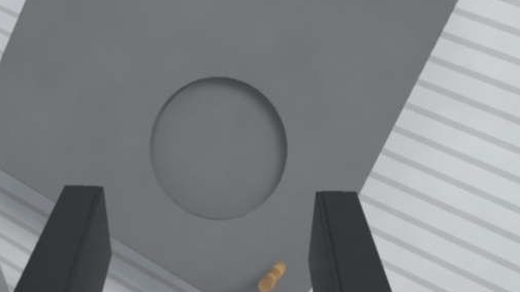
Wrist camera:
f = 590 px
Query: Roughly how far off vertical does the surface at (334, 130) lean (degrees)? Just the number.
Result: 90
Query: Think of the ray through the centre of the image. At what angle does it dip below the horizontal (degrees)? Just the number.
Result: 78
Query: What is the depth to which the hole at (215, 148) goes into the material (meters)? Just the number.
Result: 0.005
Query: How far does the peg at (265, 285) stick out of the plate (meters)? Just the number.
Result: 0.025
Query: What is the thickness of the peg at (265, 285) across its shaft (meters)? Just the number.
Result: 0.004
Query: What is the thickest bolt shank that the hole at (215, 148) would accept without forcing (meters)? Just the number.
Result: 0.051
